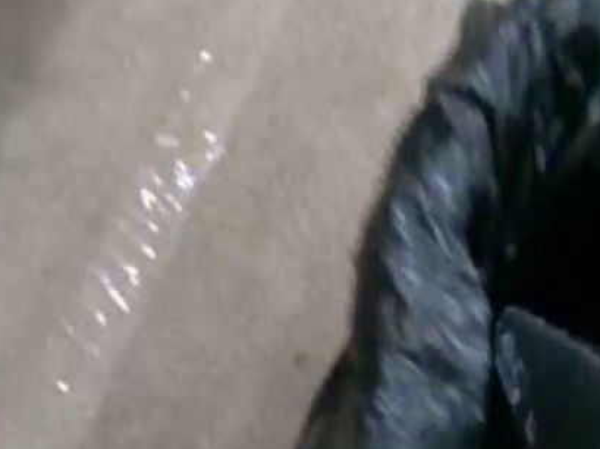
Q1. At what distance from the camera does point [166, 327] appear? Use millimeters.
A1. approximately 416mm

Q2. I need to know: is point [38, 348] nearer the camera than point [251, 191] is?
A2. yes

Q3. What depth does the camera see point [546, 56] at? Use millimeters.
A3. approximately 174mm

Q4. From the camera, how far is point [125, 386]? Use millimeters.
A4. approximately 394mm

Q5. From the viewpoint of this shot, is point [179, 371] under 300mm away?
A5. no

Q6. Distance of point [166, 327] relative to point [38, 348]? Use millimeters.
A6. approximately 75mm

